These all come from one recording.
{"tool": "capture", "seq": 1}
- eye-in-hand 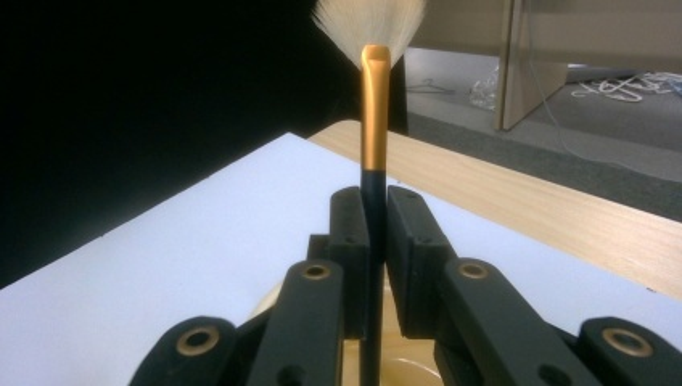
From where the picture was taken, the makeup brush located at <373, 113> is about 8.5 cm away.
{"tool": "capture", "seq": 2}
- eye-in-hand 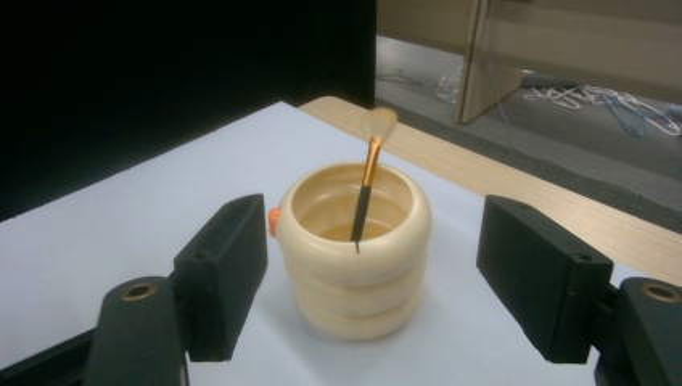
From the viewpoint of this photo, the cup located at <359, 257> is 19.6 cm away.
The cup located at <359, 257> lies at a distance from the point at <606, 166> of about 177.0 cm.
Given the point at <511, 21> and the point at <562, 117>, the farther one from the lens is the point at <562, 117>.
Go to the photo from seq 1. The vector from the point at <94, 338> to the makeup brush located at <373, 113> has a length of 29.3 cm.
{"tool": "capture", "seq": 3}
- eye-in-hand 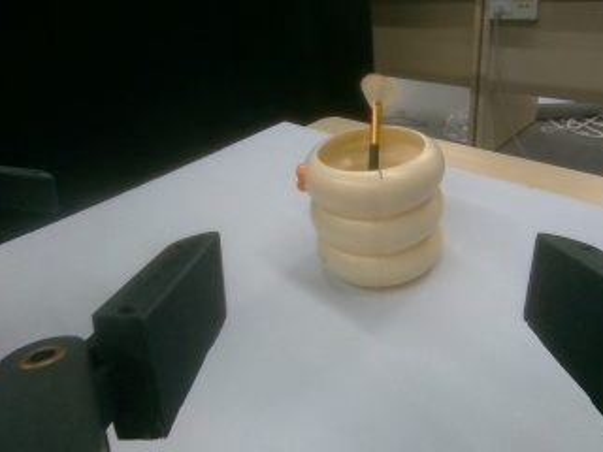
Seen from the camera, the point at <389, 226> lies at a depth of 27.9 cm.
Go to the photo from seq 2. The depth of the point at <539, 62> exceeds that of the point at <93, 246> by 111.5 cm.
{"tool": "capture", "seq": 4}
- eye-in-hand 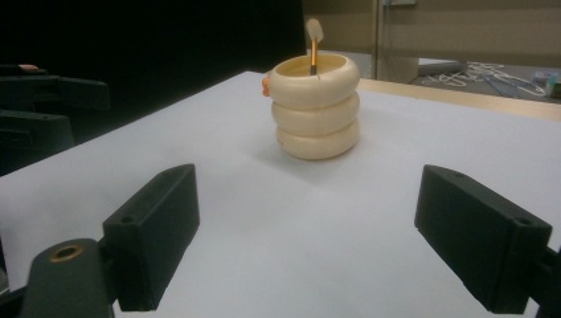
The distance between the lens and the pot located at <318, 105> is 29.6 cm.
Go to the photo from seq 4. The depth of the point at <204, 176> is 35.1 cm.
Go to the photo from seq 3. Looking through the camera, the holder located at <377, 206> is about 26.9 cm away.
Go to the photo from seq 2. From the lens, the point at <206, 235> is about 7.6 cm away.
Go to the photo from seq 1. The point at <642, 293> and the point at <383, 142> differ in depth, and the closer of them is the point at <383, 142>.
